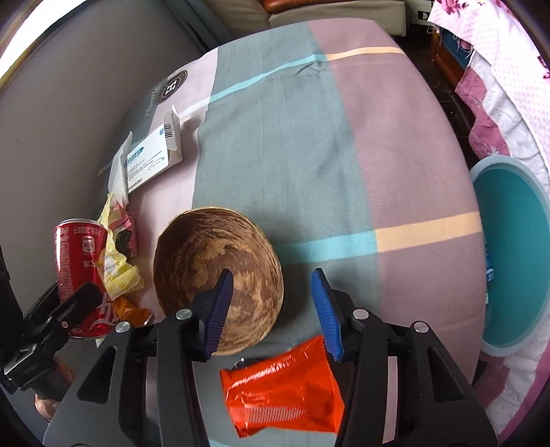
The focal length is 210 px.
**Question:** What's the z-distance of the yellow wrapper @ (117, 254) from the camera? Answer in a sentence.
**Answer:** It's 184 millimetres away.

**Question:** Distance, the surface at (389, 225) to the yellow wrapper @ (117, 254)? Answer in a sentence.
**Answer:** The distance is about 256 millimetres.

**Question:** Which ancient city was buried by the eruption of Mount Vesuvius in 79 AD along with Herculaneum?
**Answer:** Pompeii was buried in that eruption.

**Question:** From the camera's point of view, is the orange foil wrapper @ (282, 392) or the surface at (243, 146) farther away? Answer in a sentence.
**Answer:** The surface at (243, 146) is the more distant one.

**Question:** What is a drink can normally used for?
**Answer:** It holds a beverage and keeps it sealed until someone drinks it.

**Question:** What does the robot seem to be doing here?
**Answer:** It seems to be picking up items scattered on a bed, with one gripper at a red can.

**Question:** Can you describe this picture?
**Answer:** A gripper with blue-tipped fingers is over a bed with striped grey, pink and blue bedding, where a brown tortilla-like disc, a red-orange packet, a small white box and some wrappers lie, while another gripper at the left is by a red can.

